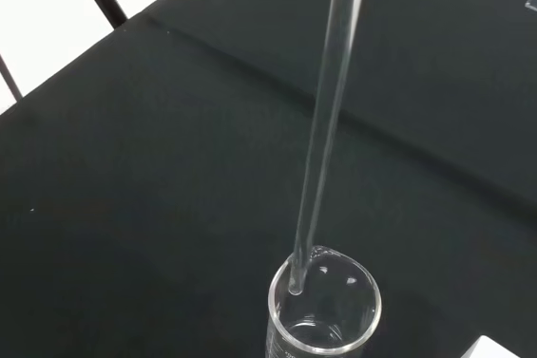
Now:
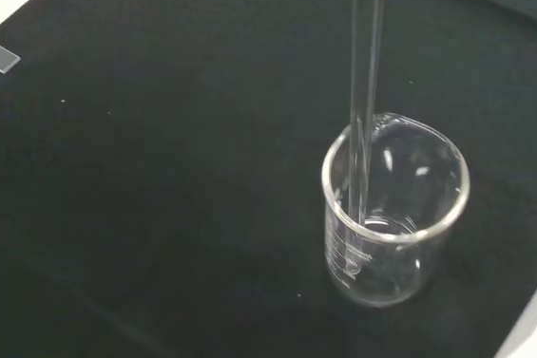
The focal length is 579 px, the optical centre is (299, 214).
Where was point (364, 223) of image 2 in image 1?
[298, 330]
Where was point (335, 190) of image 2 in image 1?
[277, 304]
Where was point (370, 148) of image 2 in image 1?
[305, 273]
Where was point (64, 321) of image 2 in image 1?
out of view
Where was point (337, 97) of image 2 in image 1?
[278, 214]
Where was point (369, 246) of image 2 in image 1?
[302, 355]
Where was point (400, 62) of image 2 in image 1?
[330, 186]
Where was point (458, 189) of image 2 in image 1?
[374, 310]
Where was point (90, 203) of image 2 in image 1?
[58, 304]
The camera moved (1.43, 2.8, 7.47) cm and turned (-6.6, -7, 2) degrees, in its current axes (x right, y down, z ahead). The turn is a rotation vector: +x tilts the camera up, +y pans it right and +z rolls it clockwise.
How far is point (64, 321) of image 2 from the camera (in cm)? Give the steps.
Same point in image 1: out of view, so can't triangulate
Depth ≈ 34.5 cm
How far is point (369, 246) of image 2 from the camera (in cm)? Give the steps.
Same point in image 1: (302, 355)
Lens distortion: small
Without the rotation = (302, 355) rotated by (6.6, 7, -2) degrees = (376, 285)
Disparity in y = 285 − 246 = 39 px
Pixels from centre = 285 − 214 = 71 px
Depth = (focal length × move down − pixels from centre × move ahead) ÷ disparity = (579 × 2.8 − 71 × 7.47) ÷ 39 = (1621.2 − 530.37) ÷ 39 = 1090.83 ÷ 39 = 28.0 cm
